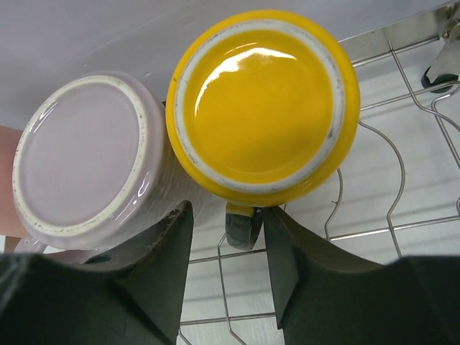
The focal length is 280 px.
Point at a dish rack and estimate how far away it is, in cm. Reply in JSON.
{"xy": [393, 193], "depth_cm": 21.6}
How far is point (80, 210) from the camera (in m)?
0.140
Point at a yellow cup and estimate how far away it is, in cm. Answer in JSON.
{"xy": [262, 103], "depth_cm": 12.0}
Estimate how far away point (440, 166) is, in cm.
21.0
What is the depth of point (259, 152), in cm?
11.8
